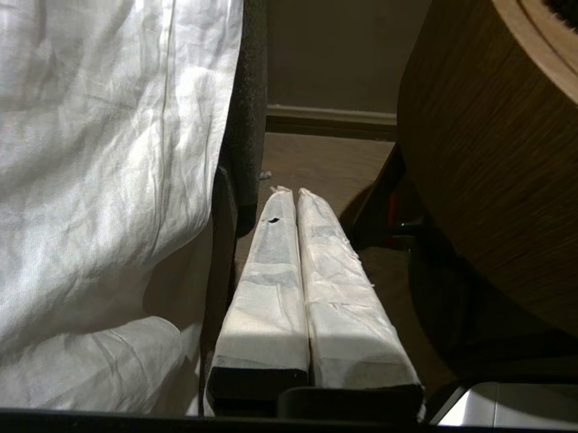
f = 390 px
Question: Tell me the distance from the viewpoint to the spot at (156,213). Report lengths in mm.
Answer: Roughly 177 mm from the viewpoint.

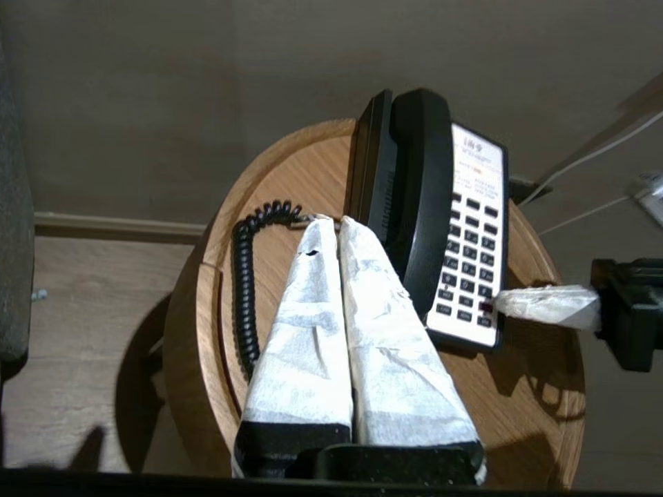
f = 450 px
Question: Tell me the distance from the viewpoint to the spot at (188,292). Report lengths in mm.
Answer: Roughly 329 mm from the viewpoint.

